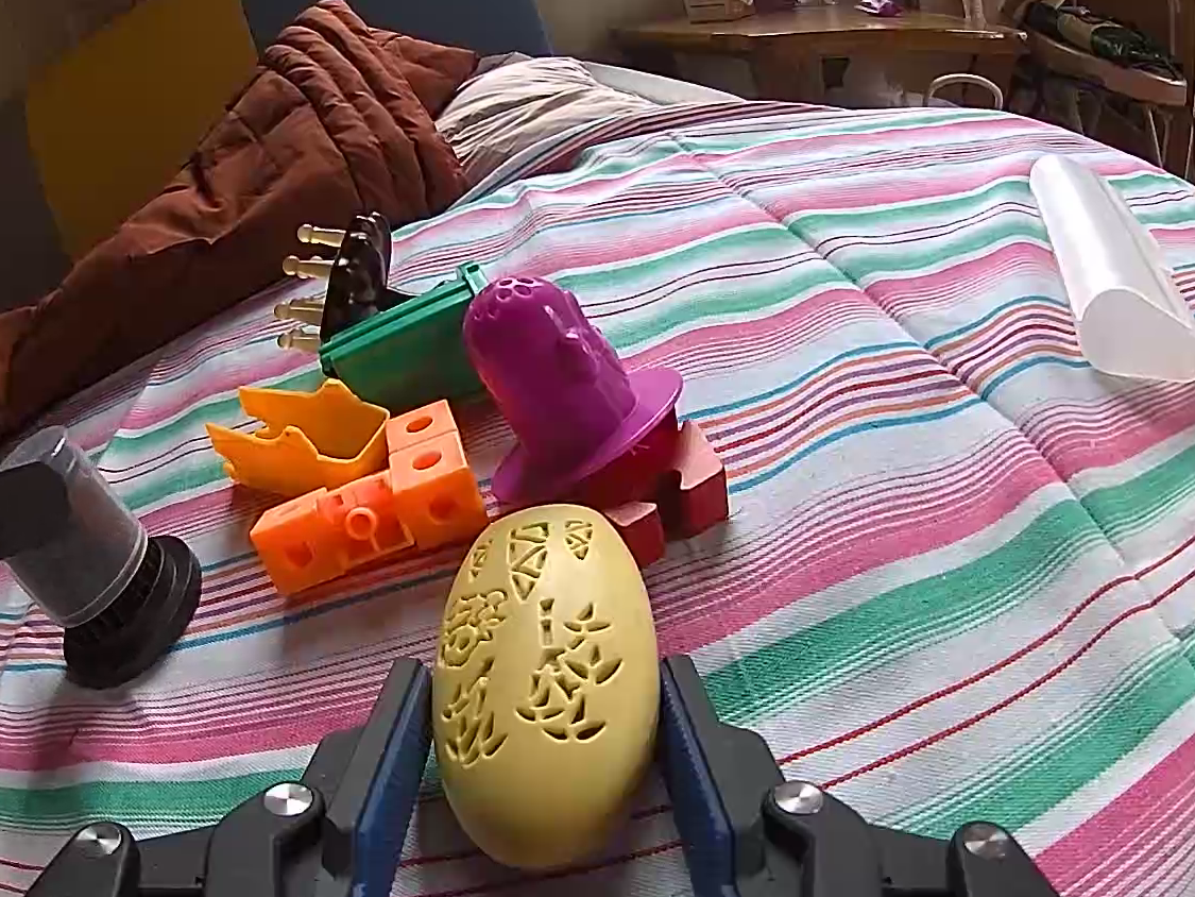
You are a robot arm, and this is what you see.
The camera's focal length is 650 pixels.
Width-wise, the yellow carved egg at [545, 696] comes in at 3.9 cm.
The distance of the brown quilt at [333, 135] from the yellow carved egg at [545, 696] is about 40.2 cm.
